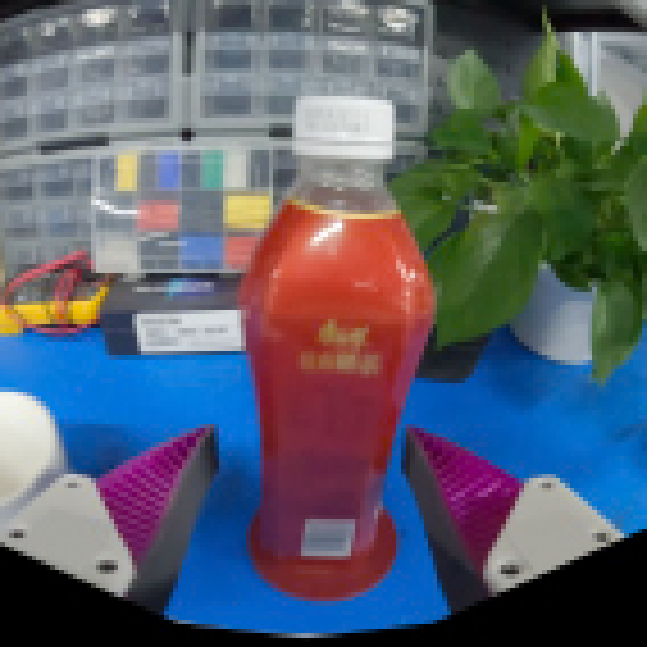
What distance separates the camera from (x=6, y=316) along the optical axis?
34.2 cm

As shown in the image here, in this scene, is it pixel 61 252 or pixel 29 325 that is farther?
pixel 61 252

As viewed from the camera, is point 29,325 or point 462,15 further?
point 462,15

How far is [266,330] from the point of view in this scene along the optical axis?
0.376ft

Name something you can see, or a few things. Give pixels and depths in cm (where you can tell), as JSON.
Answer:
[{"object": "leafy plant", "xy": [608, 202]}, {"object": "red bottle", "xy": [339, 375], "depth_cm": 12.0}, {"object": "blue table", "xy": [571, 430], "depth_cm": 28.6}]

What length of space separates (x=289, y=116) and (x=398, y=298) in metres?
0.37

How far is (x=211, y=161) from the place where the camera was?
1.205 feet

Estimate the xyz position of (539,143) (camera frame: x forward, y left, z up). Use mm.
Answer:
(258, -175, 137)

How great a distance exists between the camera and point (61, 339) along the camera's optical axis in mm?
367

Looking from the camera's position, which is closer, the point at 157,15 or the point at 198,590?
the point at 198,590

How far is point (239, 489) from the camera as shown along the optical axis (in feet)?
0.79

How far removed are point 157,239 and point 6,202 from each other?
240 millimetres

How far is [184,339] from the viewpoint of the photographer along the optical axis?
359 millimetres

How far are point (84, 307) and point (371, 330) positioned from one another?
1.197 feet

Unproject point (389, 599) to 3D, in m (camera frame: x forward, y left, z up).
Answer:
(0.175, -0.037, -0.153)

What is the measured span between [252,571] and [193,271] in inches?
11.68

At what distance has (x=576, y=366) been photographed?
0.37 m

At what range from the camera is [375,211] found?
111 millimetres
